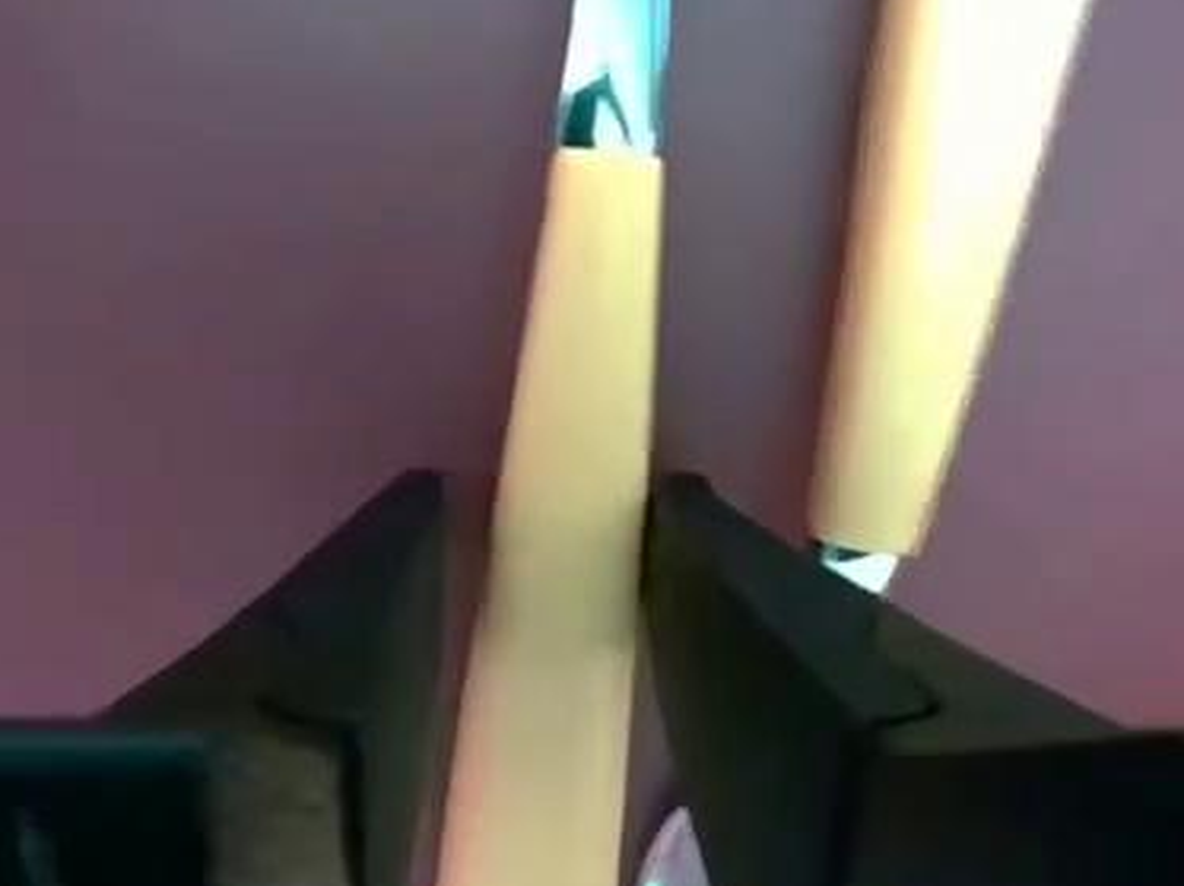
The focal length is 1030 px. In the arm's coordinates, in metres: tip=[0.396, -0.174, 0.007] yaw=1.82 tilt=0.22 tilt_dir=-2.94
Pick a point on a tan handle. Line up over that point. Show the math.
Tan handle: pixel (566, 449)
Spot straight below the gripper: (545, 514)
Error right in the picture ≈ 0.001 m
Error up in the picture ≈ 0.009 m
Picture right, in the arm's axes = (cos(yaw), sin(yaw)) = (cos(1.82), sin(1.82)) = (-0.247, 0.969)
Picture up, in the arm's axes = (-sin(yaw), cos(yaw)) = (-0.969, -0.247)
Move = error right × picture right + error up × picture up = 0.001 × (-0.247, 0.969) + 0.009 × (-0.969, -0.247) = (-0.009, -0.001) m
Target = tip + move = (0.396, -0.174) + (-0.009, -0.001) = (0.387, -0.175) m
Length of the move = √((-0.009)² + (-0.001)²) = 0.009 m
Lined up before the move (within 0.02 m)? 0.009 < 0.02, so yes
